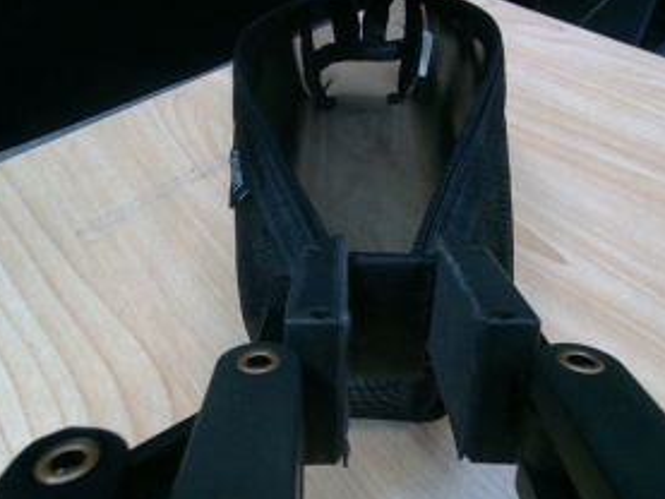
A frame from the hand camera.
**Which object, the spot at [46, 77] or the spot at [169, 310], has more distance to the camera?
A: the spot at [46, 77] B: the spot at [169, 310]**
A

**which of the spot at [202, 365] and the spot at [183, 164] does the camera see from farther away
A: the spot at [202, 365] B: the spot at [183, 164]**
B

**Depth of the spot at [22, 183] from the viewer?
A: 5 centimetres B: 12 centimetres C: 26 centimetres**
C

